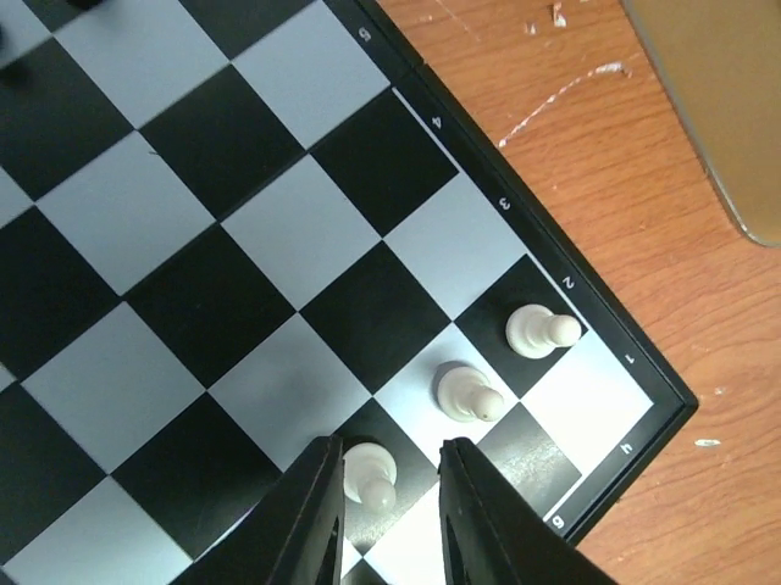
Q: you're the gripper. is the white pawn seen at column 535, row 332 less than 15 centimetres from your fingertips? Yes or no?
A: Yes
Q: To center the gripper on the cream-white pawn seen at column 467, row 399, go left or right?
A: Right for the cream-white pawn seen at column 467, row 399.
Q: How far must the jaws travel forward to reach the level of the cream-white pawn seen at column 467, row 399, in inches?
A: That'd be 1.1 inches.
